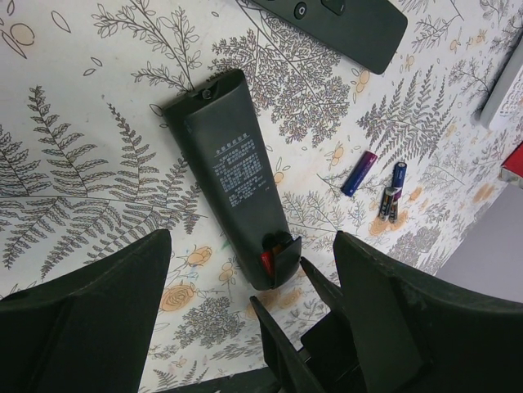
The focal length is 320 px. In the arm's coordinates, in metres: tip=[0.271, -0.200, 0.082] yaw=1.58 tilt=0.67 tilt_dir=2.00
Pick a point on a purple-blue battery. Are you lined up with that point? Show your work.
Purple-blue battery: at (365, 163)
Going straight down, the gripper lands at: (196, 184)
Gap right in the image ≈ 0.157 m
Gap up in the image ≈ -0.034 m (measured in the arm's xy plane; from this camera angle, the point appears above the landing spot)
Image right, in the arm's axes = (cos(yaw), sin(yaw)) = (cos(1.58), sin(1.58)) = (-0.009, 1.000)
Image up, in the arm's axes = (-sin(yaw), cos(yaw)) = (-1.000, -0.009)
Move = gap right × image right + gap up × image up = 0.157 × (-0.009, 1.000) + (-0.034) × (-1.000, -0.009) = (0.033, 0.157) m
New position = tip + move = (0.271, -0.200) + (0.033, 0.157) = (0.304, -0.043) m
Length of the move = √(0.033² + 0.157²) = 0.160 m
Lined up (within 0.02 m)? 0.160 ≥ 0.02, so no
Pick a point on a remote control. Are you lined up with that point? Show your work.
Remote control: at (364, 30)
Going straight down, the gripper lands at: (196, 184)
Gap right in the image ≈ 0.114 m
Gap up in the image ≈ 0.073 m
Image right, in the arm's axes = (cos(yaw), sin(yaw)) = (cos(1.58), sin(1.58)) = (-0.009, 1.000)
Image up, in the arm's axes = (-sin(yaw), cos(yaw)) = (-1.000, -0.009)
Move = gap right × image right + gap up × image up = 0.114 × (-0.009, 1.000) + 0.073 × (-1.000, -0.009) = (-0.074, 0.113) m
New position = tip + move = (0.271, -0.200) + (-0.074, 0.113) = (0.197, -0.087) m
Length of the move = √((-0.074)² + 0.113²) = 0.135 m
Lined up (within 0.02 m)? 0.135 ≥ 0.02, so no
